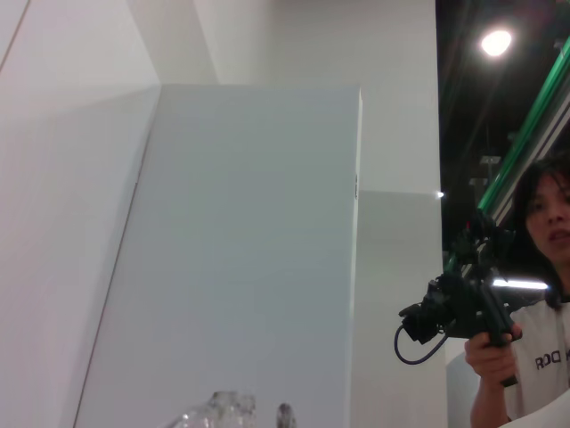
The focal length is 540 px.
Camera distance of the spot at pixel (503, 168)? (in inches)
Approx. 175.4 inches
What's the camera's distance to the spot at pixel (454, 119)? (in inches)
Approx. 206.7 inches
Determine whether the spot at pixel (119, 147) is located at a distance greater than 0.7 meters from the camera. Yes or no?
Yes
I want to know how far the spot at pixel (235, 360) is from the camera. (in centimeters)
Approx. 81.7 centimeters
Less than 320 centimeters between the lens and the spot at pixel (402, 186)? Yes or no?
Yes
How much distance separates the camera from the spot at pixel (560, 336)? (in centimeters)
Approx. 108.6 centimeters
